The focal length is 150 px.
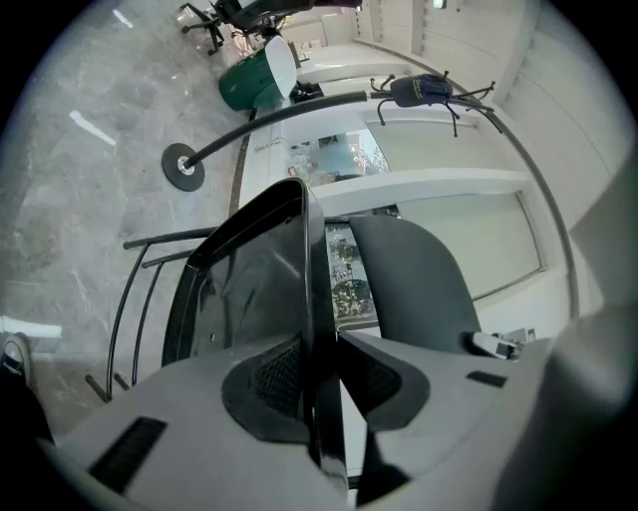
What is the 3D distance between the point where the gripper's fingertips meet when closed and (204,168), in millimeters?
1189

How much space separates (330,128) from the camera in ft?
3.91

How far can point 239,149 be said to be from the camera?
1.15 meters

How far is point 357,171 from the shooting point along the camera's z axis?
1.24 metres

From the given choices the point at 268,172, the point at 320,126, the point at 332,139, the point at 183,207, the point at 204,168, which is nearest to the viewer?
the point at 183,207

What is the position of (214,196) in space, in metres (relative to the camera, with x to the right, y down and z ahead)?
(-0.714, -0.404, 0.847)

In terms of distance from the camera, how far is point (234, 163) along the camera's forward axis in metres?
1.08

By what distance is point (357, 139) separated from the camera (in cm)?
133.7

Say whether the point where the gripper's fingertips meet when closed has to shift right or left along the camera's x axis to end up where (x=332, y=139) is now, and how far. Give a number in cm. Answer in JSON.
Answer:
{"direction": "right", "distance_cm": 11.6}

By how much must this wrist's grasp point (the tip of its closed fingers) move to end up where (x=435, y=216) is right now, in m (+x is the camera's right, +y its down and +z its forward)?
(0.779, -0.332, 0.767)

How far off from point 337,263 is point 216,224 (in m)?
0.87

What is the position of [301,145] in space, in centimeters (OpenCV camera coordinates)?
(-19.7, -111.0, 129.6)

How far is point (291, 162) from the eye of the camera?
1.02 m

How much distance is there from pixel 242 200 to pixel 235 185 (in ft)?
0.66

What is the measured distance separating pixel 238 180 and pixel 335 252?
3.142ft

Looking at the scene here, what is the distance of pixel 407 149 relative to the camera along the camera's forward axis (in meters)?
0.97

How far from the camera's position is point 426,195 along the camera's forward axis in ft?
2.89

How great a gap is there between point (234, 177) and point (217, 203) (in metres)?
0.34

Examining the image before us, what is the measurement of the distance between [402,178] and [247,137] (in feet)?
4.85

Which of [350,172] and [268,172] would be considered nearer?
[268,172]

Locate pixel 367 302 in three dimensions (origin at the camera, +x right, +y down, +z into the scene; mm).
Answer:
(314, 318, 975)

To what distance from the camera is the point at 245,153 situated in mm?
1113

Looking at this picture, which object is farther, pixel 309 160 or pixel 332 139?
pixel 332 139

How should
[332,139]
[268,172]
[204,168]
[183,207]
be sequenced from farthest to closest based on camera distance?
[332,139] → [268,172] → [204,168] → [183,207]

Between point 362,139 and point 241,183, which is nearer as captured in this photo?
point 241,183

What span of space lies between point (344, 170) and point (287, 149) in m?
0.55
